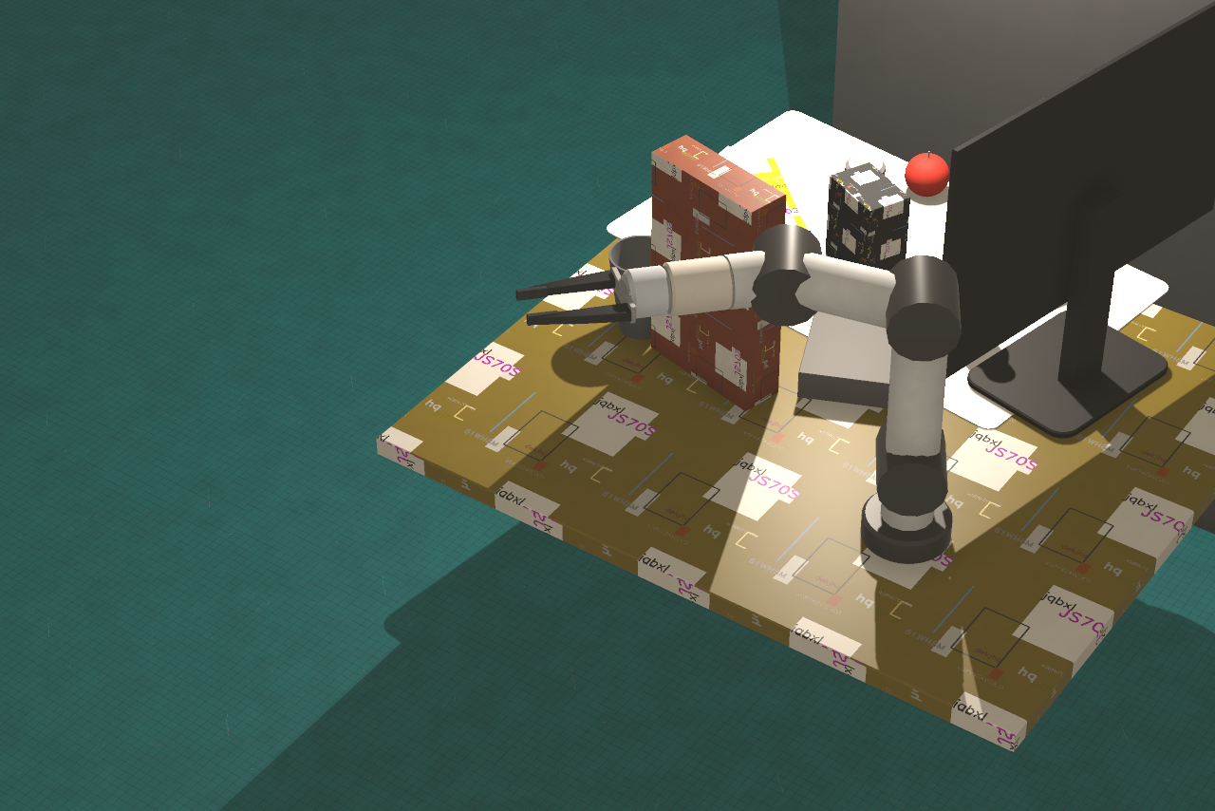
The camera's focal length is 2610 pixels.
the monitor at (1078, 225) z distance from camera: 3.1 m
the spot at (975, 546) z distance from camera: 3.0 m
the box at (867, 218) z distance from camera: 3.3 m
